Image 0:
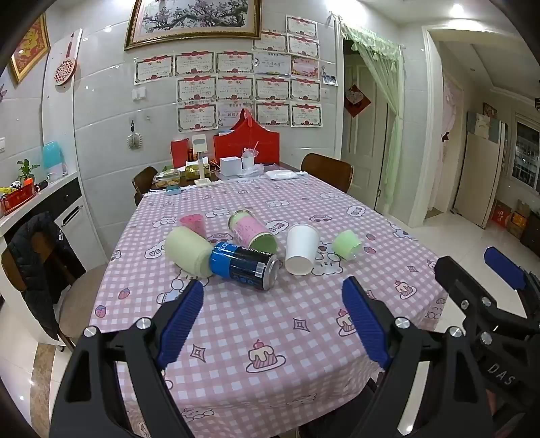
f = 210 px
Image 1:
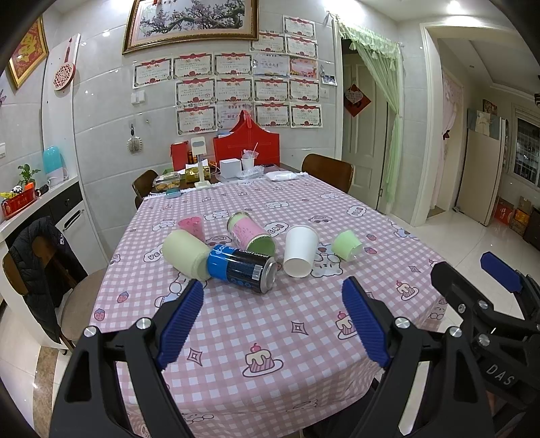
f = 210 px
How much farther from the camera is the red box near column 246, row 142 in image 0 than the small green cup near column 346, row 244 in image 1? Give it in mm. 805 millimeters
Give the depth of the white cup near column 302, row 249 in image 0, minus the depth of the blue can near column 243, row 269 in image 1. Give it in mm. 52 millimeters
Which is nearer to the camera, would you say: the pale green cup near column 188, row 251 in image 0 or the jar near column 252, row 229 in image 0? the pale green cup
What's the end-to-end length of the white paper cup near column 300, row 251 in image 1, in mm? 107 millimeters
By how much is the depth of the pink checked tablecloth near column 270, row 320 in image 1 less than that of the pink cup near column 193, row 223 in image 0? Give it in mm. 147 millimeters
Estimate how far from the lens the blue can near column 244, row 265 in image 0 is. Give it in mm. 340 millimeters
